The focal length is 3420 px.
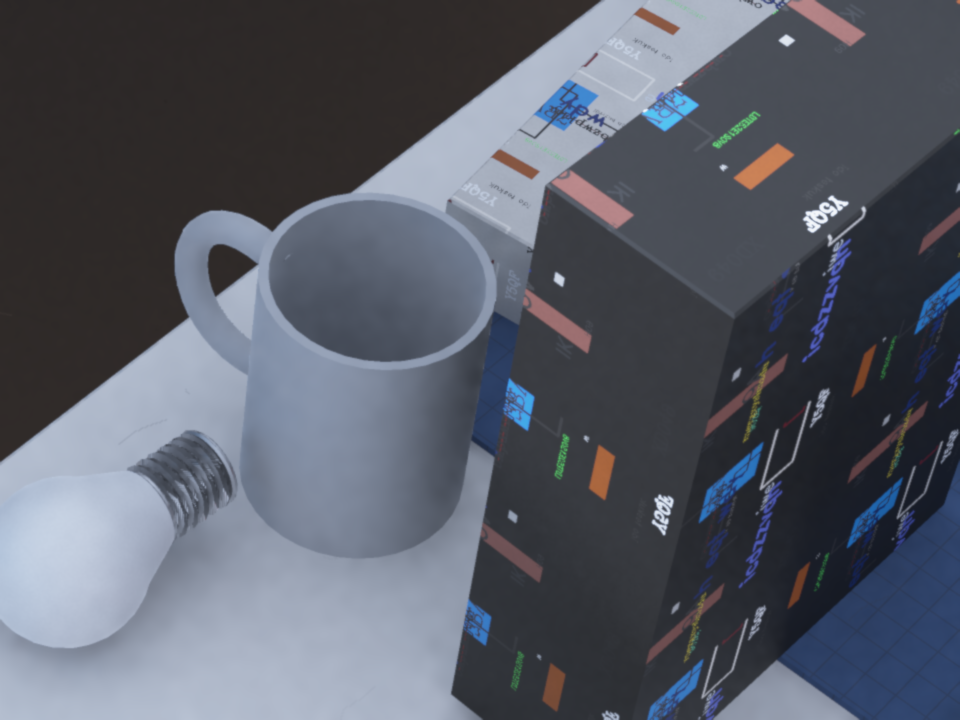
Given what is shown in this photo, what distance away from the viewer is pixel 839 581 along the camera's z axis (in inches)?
40.32

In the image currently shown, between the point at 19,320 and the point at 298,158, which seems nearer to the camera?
the point at 19,320

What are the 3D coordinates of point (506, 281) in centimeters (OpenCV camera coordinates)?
(0.8, -2.5, 108.7)

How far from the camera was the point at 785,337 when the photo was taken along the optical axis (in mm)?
854

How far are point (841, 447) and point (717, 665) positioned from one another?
0.250ft

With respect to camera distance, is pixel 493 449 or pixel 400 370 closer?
pixel 400 370

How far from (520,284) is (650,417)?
0.753 ft

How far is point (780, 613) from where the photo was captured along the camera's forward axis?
99.4 centimetres

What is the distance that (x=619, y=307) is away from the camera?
844mm

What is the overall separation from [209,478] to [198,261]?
0.072 meters

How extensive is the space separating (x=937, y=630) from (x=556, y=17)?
838 mm

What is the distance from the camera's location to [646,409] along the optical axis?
0.859 m

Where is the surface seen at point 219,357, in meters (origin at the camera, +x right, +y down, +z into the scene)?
(-0.082, -0.001, 1.078)

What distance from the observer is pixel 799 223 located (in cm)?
83.9

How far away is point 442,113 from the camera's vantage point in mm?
1777

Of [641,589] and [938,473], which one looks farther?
[938,473]

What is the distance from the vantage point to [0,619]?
1.002 m
